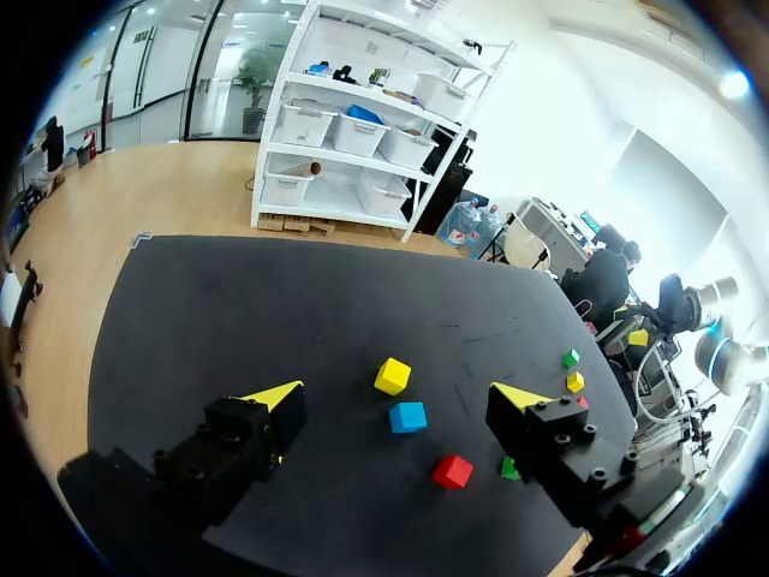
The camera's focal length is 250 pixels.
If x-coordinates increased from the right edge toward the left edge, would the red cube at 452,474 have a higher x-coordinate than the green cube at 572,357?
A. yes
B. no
A
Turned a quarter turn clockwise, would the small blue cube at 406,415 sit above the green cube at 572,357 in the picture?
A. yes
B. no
A
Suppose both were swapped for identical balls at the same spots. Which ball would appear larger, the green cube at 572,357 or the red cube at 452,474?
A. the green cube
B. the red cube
B
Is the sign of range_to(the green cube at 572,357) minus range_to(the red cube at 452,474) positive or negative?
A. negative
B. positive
B
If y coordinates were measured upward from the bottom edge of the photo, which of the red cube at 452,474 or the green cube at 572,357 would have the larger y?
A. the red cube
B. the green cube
B
